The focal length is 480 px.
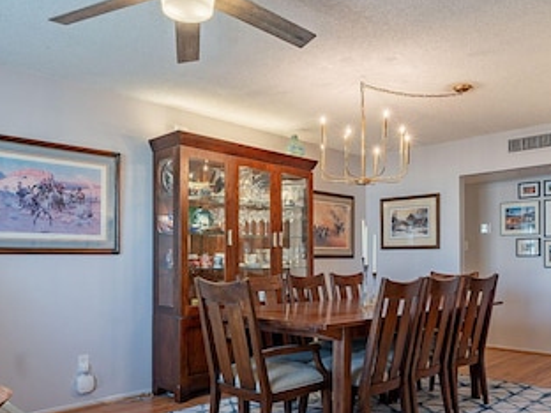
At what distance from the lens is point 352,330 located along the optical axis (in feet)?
8.12

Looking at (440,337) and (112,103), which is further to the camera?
(112,103)

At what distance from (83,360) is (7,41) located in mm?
2171

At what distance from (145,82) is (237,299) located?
6.56ft

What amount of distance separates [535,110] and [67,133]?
12.6 ft

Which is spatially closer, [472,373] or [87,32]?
[87,32]

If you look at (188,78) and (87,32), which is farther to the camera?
(188,78)

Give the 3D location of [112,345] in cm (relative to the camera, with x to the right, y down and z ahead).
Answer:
(-127, 109, 368)

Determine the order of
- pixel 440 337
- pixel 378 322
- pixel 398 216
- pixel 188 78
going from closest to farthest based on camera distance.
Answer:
pixel 378 322 < pixel 440 337 < pixel 188 78 < pixel 398 216

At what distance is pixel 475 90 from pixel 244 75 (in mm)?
1759

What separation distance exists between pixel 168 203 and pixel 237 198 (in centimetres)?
59

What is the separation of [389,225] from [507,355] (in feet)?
6.59

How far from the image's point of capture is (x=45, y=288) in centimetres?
340

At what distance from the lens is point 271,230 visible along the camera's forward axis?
4.43 meters

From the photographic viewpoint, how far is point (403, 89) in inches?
149

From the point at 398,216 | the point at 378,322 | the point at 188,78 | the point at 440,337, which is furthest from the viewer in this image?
the point at 398,216

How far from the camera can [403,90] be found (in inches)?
150

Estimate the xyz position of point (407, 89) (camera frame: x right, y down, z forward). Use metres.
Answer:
(1.00, -0.87, 3.78)

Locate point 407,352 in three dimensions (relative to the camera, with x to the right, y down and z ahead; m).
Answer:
(0.77, 0.86, 2.73)

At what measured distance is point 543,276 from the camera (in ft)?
17.8

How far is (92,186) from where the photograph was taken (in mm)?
3716

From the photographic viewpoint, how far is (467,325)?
3232mm

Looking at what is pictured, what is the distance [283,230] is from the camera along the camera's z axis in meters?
4.58
